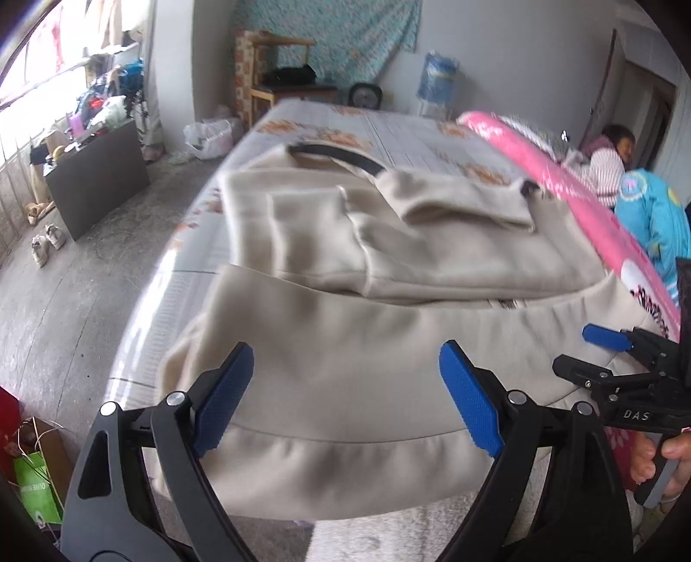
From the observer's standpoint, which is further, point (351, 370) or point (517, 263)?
point (517, 263)

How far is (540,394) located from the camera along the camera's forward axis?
13.7 centimetres

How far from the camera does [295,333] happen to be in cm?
15.2

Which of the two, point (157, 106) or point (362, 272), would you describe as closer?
point (362, 272)

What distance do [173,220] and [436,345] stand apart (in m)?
1.131

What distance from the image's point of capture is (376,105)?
5.222 ft

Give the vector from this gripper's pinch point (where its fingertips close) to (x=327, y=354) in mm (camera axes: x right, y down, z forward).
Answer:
(-11, 11, 19)

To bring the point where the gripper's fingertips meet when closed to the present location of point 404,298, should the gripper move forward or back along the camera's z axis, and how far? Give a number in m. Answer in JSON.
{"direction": "forward", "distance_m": 0.050}

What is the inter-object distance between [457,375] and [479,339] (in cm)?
8.8

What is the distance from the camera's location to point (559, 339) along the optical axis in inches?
6.76

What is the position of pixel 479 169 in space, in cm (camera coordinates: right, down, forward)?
(25.2, -20.2, 43.2)

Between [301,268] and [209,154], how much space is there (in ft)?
4.912

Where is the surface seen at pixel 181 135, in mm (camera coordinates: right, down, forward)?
(-1056, -894, 1271)

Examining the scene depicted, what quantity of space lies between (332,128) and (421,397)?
48.1 centimetres

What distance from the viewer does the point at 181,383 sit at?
0.116 metres

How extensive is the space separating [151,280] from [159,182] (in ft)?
4.464

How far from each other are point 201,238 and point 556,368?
317 millimetres

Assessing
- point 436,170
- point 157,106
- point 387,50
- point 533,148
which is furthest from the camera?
point 387,50

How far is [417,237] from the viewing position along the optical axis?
230mm

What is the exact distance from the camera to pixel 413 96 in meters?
1.667

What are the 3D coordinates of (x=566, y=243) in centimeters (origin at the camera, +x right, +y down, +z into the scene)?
(30.2, -4.4, 27.0)

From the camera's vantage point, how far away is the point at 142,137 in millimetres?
1250

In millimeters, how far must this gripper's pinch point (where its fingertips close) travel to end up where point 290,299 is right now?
47

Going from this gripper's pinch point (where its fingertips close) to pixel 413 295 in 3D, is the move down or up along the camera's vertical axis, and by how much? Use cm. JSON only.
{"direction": "up", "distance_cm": 2.1}

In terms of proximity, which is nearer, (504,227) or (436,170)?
(504,227)

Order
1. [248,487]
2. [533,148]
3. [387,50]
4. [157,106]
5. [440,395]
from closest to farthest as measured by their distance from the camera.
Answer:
[248,487] < [440,395] < [533,148] < [157,106] < [387,50]

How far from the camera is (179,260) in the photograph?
193 millimetres
